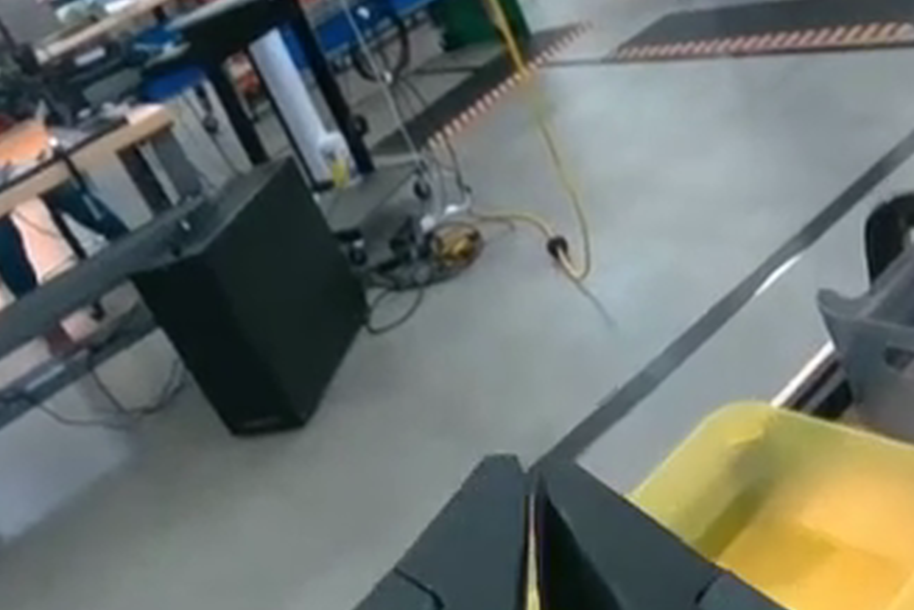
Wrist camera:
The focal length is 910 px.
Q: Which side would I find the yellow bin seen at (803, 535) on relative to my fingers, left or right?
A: Easy: right.
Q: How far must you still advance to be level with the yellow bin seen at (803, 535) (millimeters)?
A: 279mm or so.
